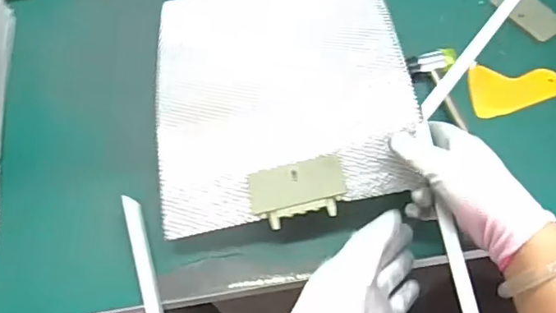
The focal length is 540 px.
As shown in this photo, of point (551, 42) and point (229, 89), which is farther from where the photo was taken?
point (551, 42)

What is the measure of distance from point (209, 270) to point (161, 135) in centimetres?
14.1

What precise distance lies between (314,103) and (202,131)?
0.374 feet

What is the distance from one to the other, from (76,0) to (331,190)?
1.363 feet

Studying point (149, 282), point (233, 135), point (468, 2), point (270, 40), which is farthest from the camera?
point (468, 2)

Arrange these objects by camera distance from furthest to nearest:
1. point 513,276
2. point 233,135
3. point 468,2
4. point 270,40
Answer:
point 468,2, point 270,40, point 233,135, point 513,276

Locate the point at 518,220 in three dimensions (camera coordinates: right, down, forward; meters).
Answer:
(0.183, 0.049, 0.403)

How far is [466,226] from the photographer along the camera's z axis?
43.2 centimetres

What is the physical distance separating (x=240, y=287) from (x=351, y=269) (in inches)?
6.03

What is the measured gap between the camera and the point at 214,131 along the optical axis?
54.0 centimetres

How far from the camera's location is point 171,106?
0.56 meters

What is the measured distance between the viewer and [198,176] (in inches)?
20.40

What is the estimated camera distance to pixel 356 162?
49.6 centimetres

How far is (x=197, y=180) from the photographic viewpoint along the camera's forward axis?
516mm

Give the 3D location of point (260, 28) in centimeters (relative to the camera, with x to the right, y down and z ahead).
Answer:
(-1.8, -13.9, 60.9)

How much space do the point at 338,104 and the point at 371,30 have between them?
0.316ft

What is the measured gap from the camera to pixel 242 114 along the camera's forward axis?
1.797ft

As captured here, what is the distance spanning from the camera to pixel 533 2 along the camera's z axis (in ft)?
2.08

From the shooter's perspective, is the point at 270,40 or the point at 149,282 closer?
the point at 149,282

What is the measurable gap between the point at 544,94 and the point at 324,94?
245 millimetres

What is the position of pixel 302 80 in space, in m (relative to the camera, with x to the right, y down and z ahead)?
(0.026, -0.077, 0.559)

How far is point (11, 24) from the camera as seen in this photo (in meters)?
0.69

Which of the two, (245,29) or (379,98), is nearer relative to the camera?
(379,98)
